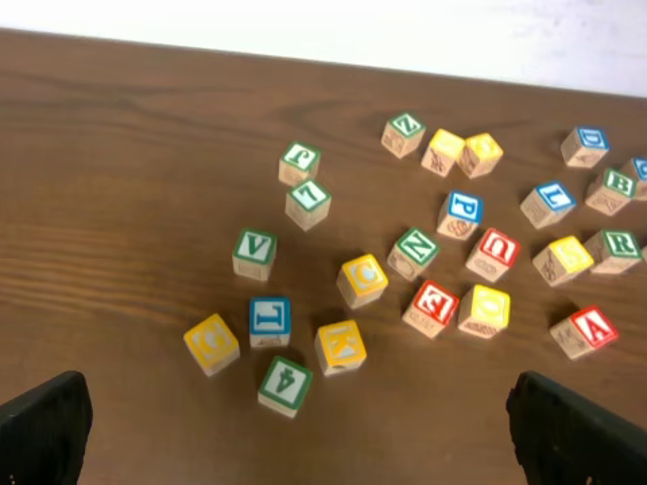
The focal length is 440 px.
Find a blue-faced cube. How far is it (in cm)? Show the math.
Pixel: (461, 210)
Endpoints: (453, 238), (467, 194)
Size in pixels = sqrt((467 - 453)**2 + (238 - 194)**2) = 46 px
True size ~ 4.2 cm
Distance from the camera = focal length * true size / size in pixels = 440 * 4.2 / 46 = 40.2 cm
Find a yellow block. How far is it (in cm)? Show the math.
Pixel: (363, 271)
Endpoints: (357, 259), (373, 291)
Size in pixels = sqrt((373 - 357)**2 + (291 - 259)**2) = 36 px
True size ~ 3.0 cm
Distance from the camera = focal length * true size / size in pixels = 440 * 3.0 / 36 = 36.7 cm
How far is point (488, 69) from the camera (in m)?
0.536
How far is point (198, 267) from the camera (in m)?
0.383
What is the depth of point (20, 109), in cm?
46.4
